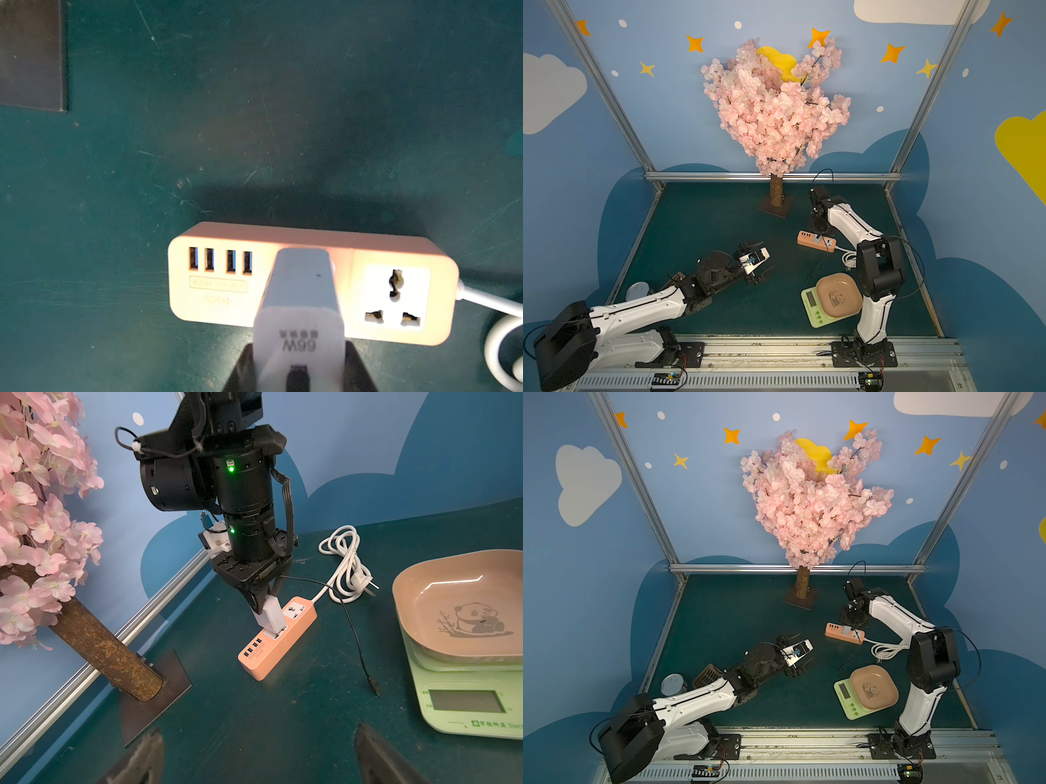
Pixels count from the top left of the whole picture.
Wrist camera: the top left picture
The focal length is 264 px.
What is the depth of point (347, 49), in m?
0.155
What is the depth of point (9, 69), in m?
0.170
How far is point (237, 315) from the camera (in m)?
0.153
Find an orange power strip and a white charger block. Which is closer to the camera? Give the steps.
Orange power strip: pixel (218, 285), depth ≈ 15.0 cm
White charger block: pixel (299, 302), depth ≈ 8.0 cm
Comparison: 8.0 < 15.0
Closer: white charger block
